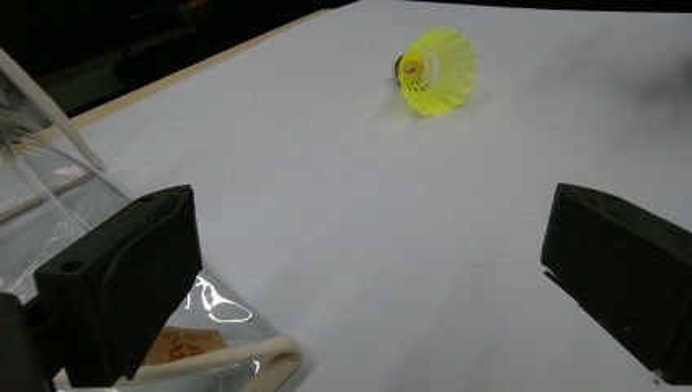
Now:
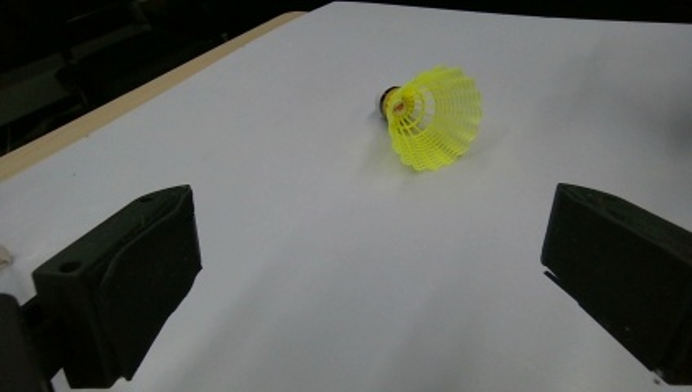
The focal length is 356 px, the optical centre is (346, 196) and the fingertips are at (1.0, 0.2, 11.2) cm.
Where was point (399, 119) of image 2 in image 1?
[411, 80]
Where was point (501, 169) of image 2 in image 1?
[492, 115]
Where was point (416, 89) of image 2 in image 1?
[425, 53]
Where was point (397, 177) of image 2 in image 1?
[405, 121]
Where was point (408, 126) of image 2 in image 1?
[418, 85]
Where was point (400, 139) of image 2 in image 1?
[410, 94]
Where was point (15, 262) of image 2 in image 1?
[106, 171]
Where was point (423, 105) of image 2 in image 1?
[431, 68]
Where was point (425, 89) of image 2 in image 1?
[432, 53]
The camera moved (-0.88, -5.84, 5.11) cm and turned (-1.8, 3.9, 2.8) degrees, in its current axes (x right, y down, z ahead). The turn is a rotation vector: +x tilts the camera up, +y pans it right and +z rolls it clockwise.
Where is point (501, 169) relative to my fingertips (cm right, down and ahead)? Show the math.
Same point in image 1: (492, 115)
Lens distortion: small
Corrected for the turn = (492, 115) rotated by (1.8, -3.9, -2.8) degrees = (461, 99)
Parallax in y = 99 − 169 = -70 px
Pixels from centre = 99 − 196 = -97 px
Depth = (focal length × move down − pixels from centre × move ahead) / parallax = (356 × (-5.84) − (-97) × 5.11) / (-70) = (-2079.04 − (-495.67)) / (-70) = -1583.37 / (-70) = 22.6 cm
Right of the camera ≈ 10.0 cm
Down from the camera ≈ -1.7 cm
Offset = (right, down, depth) − fingertips = (10.0, -1.7, 22.6) − (1.0, 0.2, 11.2) = (9.0, -1.9, 11.4) cm
Would the fingertips close on that exact spot? no
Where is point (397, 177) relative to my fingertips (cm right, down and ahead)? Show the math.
Same point in image 1: (405, 121)
Lens distortion: small
Corrected for the turn = (405, 121) rotated by (1.8, -3.9, -2.8) degrees = (377, 108)
Parallax in y = 108 − 177 = -69 px
Pixels from centre = 108 − 196 = -88 px
Depth = (focal length × move down − pixels from centre × move ahead) / parallax = (356 × (-5.84) − (-88) × 5.11) / (-69) = (-2079.04 − (-449.68)) / (-69) = -1629.36 / (-69) = 23.6 cm
Right of the camera = (x − centre x) × depth / focal length = (397 − 346) × 23.6 / 356 = 3.4 cm
Down from the camera = (y − centre y) × depth / focal length = (177 − 196) × 23.6 / 356 = -1.3 cm
Offset = (right, down, depth) − fingertips = (3.4, -1.3, 23.6) − (1.0, 0.2, 11.2) = (2.4, -1.5, 12.4) cm
Would the fingertips close on that exact spot? no
